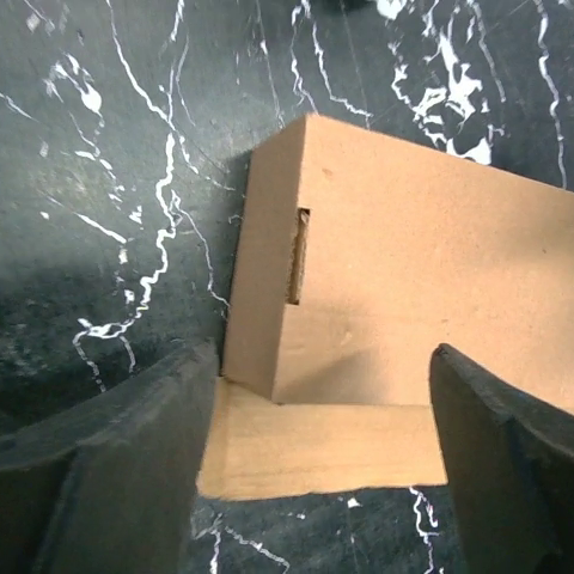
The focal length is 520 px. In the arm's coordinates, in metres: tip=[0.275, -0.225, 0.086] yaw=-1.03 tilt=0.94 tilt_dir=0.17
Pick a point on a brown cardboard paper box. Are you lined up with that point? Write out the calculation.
Brown cardboard paper box: at (414, 250)
Going straight down, the gripper lands at: (304, 348)
Offset right in the image ~ 0.040 m
Offset up in the image ~ 0.032 m
Image right, in the arm's axes = (cos(yaw), sin(yaw)) = (cos(-1.03), sin(-1.03)) = (0.515, -0.857)
Image up, in the arm's axes = (-sin(yaw), cos(yaw)) = (0.857, 0.515)
Move = offset right * image right + offset up * image up = 0.040 * (0.515, -0.857) + 0.032 * (0.857, 0.515) = (0.048, -0.018) m
Target = tip + move = (0.275, -0.225) + (0.048, -0.018) = (0.323, -0.243) m
Length of the move = sqrt(0.048**2 + (-0.018)**2) = 0.051 m
Lined up (within 0.02 m)? 0.051 >= 0.02, so no
